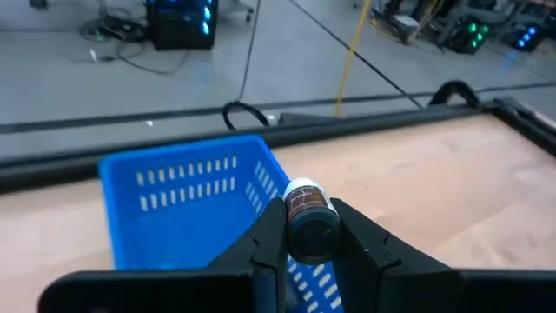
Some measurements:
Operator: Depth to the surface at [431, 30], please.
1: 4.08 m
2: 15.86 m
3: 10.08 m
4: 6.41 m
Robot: 1
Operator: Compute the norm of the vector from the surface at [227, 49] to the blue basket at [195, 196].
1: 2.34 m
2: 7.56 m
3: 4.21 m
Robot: 1
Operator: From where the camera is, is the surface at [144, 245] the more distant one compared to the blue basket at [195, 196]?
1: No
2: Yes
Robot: 1
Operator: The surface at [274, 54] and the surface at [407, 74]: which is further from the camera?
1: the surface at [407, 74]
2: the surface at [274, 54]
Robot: 1
